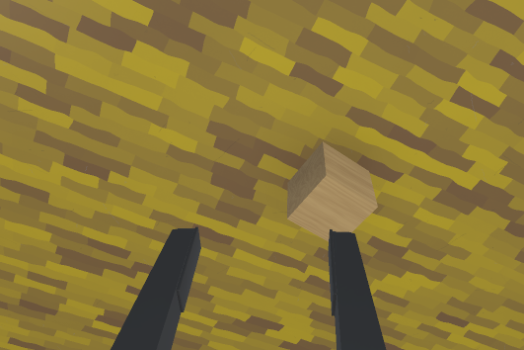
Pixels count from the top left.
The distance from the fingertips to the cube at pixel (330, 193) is 118mm.
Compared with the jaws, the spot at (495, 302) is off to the right.
